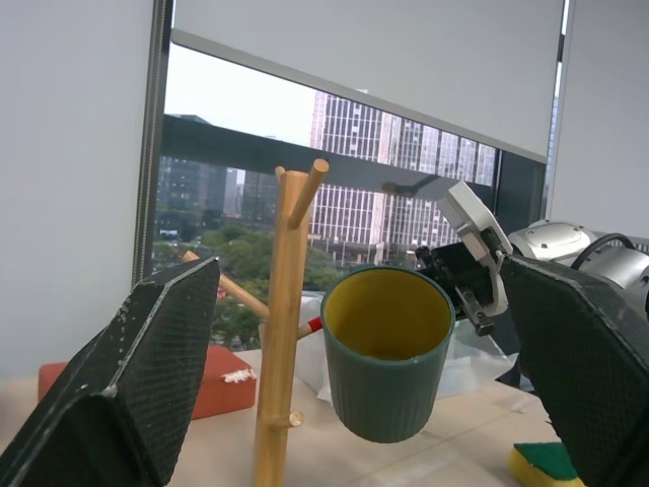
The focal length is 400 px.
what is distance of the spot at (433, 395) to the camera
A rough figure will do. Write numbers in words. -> two hundred fifty-two millimetres
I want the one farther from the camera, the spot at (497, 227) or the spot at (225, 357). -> the spot at (225, 357)
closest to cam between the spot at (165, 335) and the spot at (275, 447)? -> the spot at (165, 335)
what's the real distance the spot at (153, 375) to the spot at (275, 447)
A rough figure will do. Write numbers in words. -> two hundred fifty-three millimetres
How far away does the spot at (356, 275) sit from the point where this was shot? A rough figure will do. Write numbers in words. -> two hundred sixty-two millimetres
